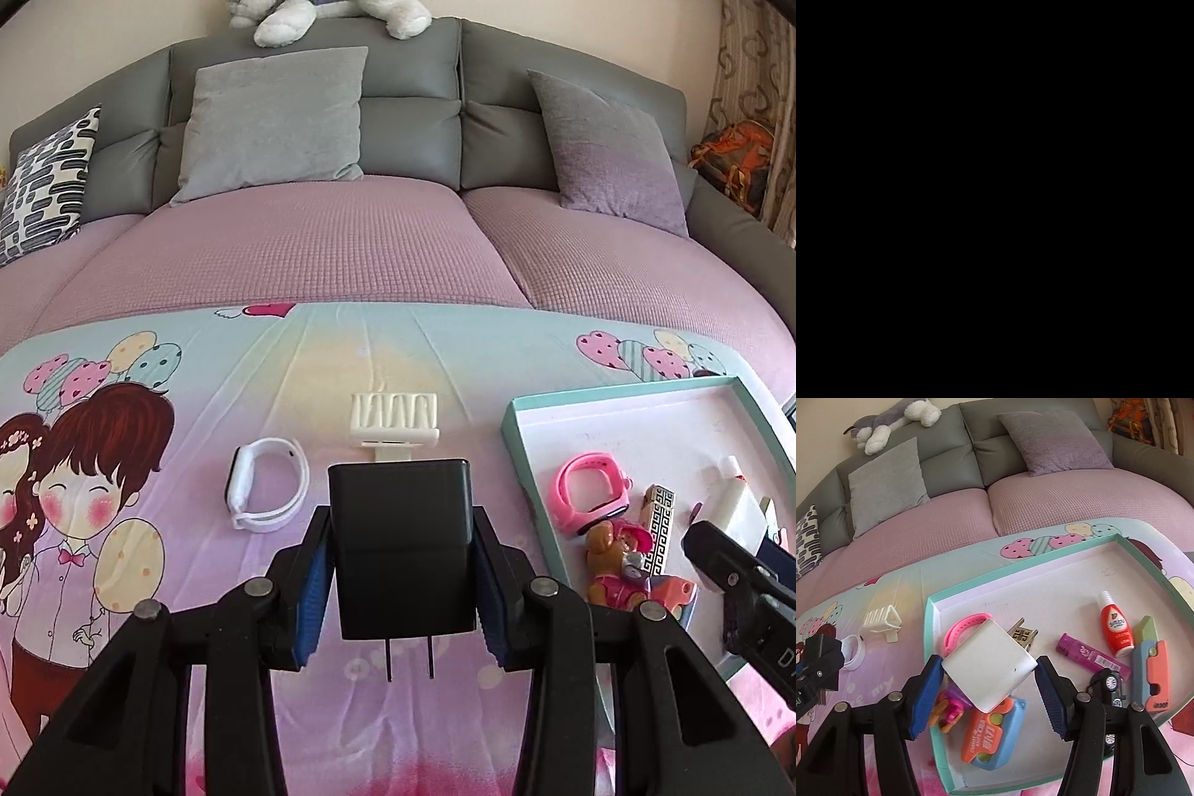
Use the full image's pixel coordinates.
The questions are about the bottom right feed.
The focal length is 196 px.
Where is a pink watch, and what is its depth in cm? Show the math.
Pixel: (964, 626)
Edges: (943, 646), (982, 612)
Apparent size = sqrt((982 - 943)^2 + (646 - 612)^2) = 52 px
True size ≈ 5.9 cm
Distance = focal length * true size / apparent size = 196 * 5.9 / 52 = 22.2 cm
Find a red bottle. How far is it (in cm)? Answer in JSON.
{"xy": [1115, 628], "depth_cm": 15.9}
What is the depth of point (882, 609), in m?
0.241
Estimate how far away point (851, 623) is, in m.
0.313
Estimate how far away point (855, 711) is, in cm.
6.5
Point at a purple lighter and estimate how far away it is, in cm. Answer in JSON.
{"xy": [1091, 656], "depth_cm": 15.8}
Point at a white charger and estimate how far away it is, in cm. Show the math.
Pixel: (988, 665)
Edges: (961, 691), (1015, 640)
Apparent size = sqrt((1015 - 961)^2 + (691 - 640)^2) = 74 px
True size ≈ 4.1 cm
Distance = focal length * true size / apparent size = 196 * 4.1 / 74 = 10.9 cm
